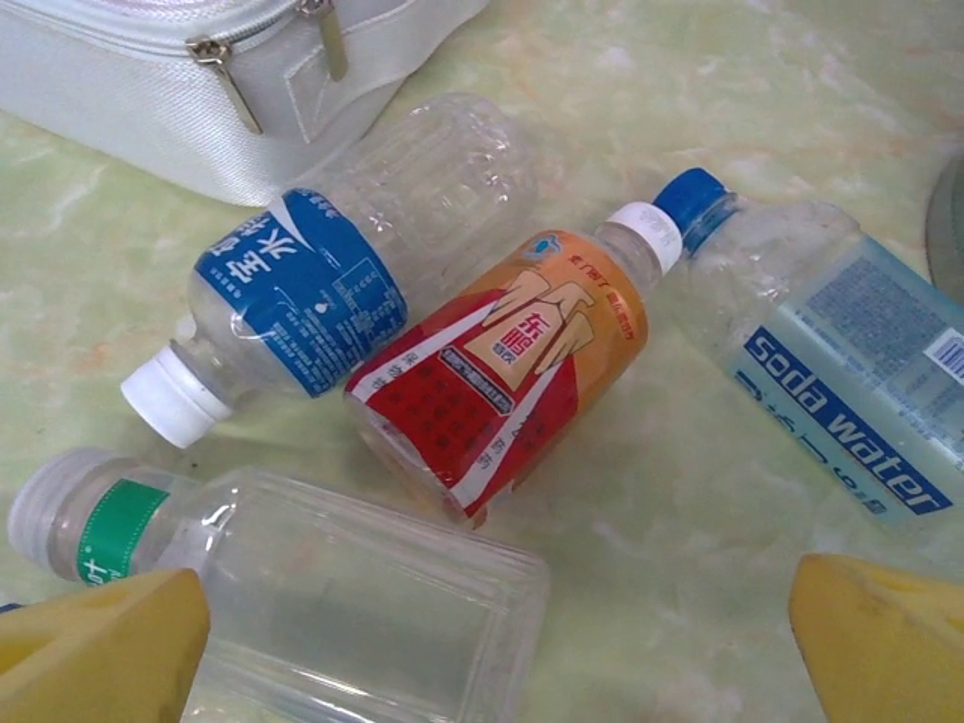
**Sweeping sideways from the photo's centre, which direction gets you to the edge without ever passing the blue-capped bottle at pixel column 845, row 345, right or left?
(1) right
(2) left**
2

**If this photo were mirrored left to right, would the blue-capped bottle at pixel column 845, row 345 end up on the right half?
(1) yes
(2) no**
2

